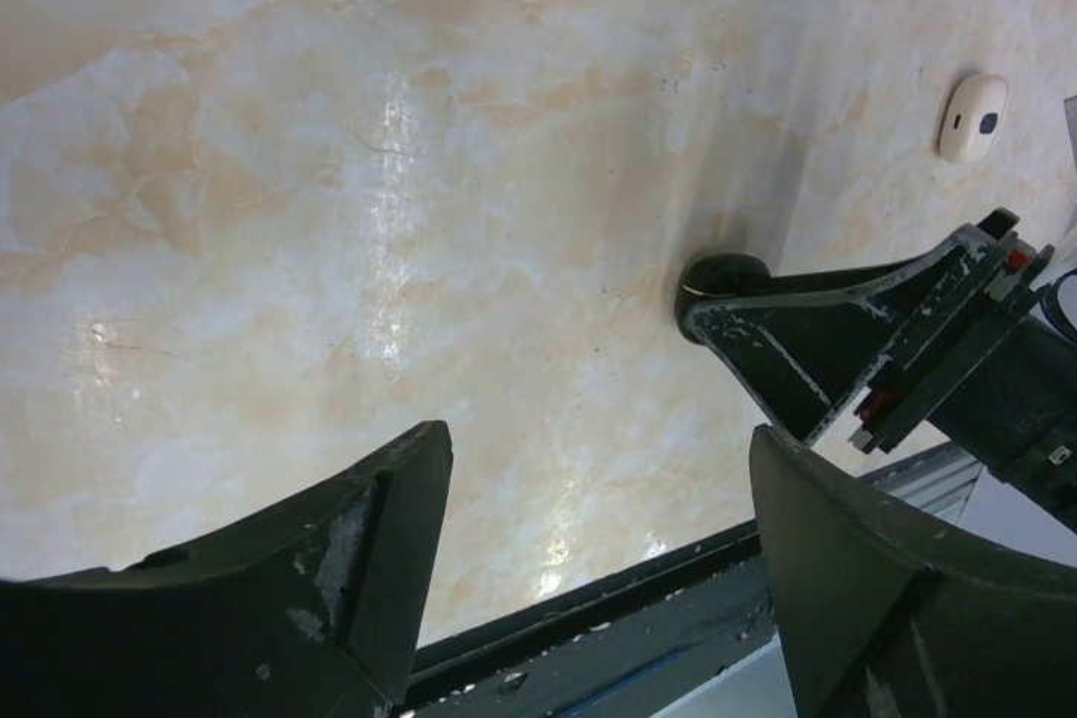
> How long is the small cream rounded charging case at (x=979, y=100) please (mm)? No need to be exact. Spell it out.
fifty-four millimetres
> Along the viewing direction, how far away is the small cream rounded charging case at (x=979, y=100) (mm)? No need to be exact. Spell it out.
three hundred ninety millimetres
